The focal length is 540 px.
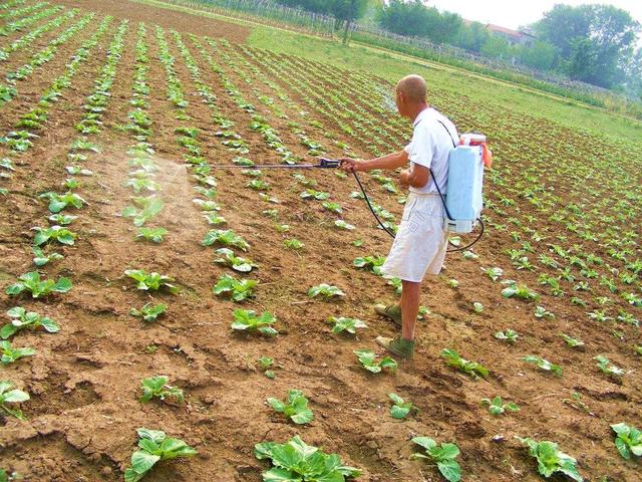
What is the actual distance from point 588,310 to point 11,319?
6126 millimetres

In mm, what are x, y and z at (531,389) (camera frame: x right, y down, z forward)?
(1763, 1241, 4543)

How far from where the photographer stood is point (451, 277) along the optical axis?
21.5 ft

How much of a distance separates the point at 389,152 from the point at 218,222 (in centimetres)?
666

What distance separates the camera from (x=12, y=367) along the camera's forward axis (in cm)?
332

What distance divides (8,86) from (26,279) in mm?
6845

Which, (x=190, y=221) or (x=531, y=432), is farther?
(x=190, y=221)

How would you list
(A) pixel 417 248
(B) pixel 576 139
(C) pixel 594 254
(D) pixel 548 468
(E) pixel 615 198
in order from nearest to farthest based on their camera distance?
(D) pixel 548 468, (A) pixel 417 248, (C) pixel 594 254, (E) pixel 615 198, (B) pixel 576 139

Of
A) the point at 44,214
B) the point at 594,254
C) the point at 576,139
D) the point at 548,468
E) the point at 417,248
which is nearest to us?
the point at 548,468

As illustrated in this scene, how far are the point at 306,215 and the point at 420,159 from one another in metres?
3.35

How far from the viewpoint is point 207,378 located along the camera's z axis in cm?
365

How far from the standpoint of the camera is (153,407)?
325cm

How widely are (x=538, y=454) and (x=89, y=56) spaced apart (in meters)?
13.7

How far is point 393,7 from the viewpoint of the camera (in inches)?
2461

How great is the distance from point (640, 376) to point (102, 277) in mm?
5092

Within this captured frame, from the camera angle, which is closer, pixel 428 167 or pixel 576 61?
pixel 428 167

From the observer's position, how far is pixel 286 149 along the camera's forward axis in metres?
9.86

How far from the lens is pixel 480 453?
3.60 metres

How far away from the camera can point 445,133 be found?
13.1ft

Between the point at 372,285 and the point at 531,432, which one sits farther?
the point at 372,285

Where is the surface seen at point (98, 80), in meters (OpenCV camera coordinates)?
(-4.57, -3.29, 11.15)

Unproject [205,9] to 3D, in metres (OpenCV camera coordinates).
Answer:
(-8.70, -17.37, 40.69)

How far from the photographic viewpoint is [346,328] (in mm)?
4625
